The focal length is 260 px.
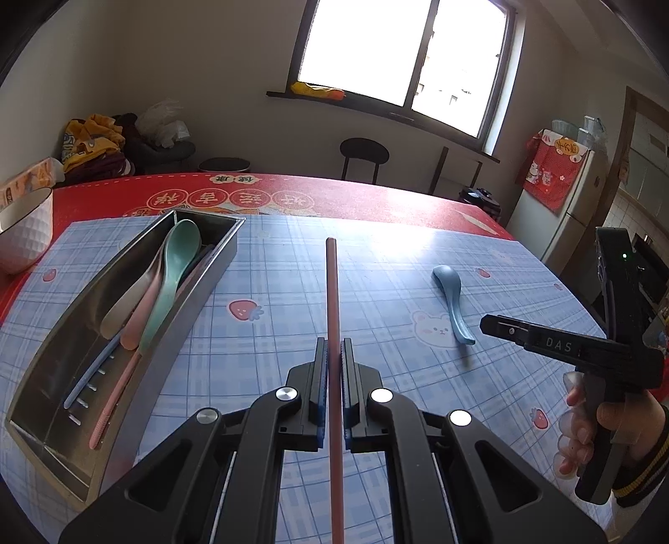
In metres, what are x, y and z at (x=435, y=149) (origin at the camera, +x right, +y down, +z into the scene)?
(0.603, -0.757, 1.298)

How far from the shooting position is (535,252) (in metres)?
1.395

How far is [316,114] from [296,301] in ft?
3.703

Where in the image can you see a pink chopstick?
[332, 301]

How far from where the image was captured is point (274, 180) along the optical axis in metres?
0.484

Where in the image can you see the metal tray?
(62, 334)

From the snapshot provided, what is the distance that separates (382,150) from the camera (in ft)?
3.732

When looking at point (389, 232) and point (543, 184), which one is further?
point (543, 184)

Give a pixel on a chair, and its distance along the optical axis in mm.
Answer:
[363, 157], 1156 mm

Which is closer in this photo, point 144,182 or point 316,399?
point 316,399

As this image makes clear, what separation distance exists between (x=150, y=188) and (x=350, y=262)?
1.287 ft

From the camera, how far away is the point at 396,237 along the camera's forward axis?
15.08 inches

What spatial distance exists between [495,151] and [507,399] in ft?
6.049

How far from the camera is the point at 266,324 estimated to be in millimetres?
206

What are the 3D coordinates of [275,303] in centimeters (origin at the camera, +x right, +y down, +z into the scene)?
(-5.1, 2.2, 22.6)

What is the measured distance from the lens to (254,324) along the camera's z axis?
0.666 feet

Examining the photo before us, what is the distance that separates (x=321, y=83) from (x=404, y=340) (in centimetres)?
134.9

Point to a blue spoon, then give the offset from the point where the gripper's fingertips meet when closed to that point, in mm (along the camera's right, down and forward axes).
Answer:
(452, 301), offset (137, -8, 141)

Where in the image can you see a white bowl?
(23,234)

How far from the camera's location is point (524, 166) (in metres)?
1.418

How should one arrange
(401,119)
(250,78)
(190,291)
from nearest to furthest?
1. (190,291)
2. (250,78)
3. (401,119)

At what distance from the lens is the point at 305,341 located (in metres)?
0.200

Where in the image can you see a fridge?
(573, 218)
